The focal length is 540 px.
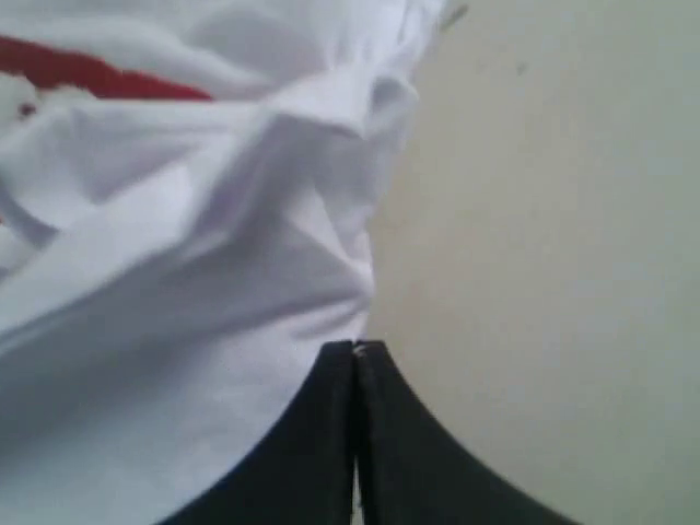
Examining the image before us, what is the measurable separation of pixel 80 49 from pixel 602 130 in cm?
18.9

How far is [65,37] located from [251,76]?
6.1 centimetres

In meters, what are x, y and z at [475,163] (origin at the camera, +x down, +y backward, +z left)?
(-0.029, -0.207, -0.049)

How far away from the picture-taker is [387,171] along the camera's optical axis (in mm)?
204

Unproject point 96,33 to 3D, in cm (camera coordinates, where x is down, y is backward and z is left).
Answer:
(-6.8, -18.1, 8.3)

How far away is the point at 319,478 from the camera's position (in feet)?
0.221

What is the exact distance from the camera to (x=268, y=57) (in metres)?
0.191

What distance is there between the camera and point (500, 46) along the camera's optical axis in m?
0.207

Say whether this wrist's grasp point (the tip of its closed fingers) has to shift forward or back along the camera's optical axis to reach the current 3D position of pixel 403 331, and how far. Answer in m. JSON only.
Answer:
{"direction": "forward", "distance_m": 0.086}

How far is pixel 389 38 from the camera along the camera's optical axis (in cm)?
19.7

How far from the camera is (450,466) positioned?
70 mm

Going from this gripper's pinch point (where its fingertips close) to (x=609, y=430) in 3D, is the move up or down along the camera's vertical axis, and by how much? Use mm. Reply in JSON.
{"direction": "down", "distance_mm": 42}

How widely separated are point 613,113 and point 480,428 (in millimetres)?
131

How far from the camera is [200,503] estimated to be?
2.45 inches

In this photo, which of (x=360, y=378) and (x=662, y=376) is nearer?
(x=360, y=378)

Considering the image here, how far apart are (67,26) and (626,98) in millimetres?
202

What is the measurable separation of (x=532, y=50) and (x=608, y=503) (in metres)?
0.176

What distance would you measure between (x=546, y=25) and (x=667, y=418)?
0.519 feet

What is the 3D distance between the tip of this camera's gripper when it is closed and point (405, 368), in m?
0.090

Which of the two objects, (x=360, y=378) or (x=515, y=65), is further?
(x=515, y=65)

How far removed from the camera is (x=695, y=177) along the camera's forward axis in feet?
0.685

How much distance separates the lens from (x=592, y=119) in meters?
0.208

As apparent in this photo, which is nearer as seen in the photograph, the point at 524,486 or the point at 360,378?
the point at 360,378

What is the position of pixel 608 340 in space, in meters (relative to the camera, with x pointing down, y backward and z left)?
(0.039, -0.209, -0.100)

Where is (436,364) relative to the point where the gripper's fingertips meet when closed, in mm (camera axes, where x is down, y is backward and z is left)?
(17, -87, -32)
